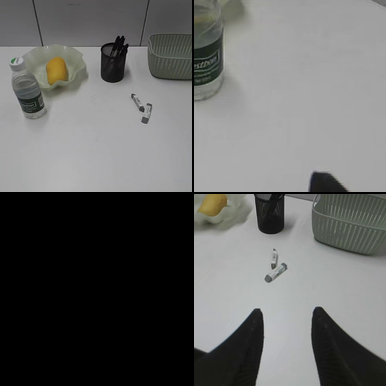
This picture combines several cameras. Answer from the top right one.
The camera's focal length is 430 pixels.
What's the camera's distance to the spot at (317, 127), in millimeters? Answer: About 451mm.
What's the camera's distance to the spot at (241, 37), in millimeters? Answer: About 538mm.
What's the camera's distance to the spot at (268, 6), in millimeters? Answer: About 587mm.
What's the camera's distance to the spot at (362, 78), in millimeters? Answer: About 507mm.
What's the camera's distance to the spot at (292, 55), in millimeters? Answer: About 524mm.
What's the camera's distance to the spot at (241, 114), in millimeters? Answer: About 453mm.
